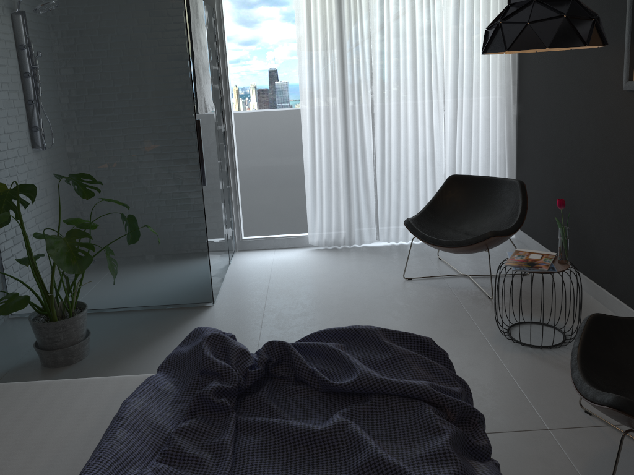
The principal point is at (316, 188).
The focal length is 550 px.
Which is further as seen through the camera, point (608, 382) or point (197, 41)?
point (197, 41)

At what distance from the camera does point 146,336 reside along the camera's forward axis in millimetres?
3347

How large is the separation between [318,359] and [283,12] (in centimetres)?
347

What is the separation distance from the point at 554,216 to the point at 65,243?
3.31m

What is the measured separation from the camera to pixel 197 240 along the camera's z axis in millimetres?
3673

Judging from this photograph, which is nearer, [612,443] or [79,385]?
[79,385]

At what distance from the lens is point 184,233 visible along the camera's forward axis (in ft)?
12.0

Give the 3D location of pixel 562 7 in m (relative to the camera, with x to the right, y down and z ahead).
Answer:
(1.15, -0.85, 2.56)

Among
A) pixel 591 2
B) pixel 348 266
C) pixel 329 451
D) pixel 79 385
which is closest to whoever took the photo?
pixel 329 451

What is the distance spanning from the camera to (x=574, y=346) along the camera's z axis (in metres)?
2.20

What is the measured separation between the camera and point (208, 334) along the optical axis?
1844mm

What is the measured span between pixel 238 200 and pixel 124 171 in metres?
1.42

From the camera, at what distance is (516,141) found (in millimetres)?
4729

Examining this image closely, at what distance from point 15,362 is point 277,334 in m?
1.49

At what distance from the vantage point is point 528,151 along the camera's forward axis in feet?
14.7

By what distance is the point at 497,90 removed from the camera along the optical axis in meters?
4.64

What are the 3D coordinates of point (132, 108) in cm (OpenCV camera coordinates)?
(-118, -51, 349)

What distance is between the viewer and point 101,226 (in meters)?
3.64

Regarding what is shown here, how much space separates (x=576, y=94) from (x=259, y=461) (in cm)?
318

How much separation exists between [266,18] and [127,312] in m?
2.59

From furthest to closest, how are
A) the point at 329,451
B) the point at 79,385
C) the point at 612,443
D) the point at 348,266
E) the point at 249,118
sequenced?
the point at 249,118 → the point at 348,266 → the point at 612,443 → the point at 79,385 → the point at 329,451

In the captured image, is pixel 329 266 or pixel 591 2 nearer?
pixel 591 2

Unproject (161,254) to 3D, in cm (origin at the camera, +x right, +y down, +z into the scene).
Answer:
(-105, 44, 369)
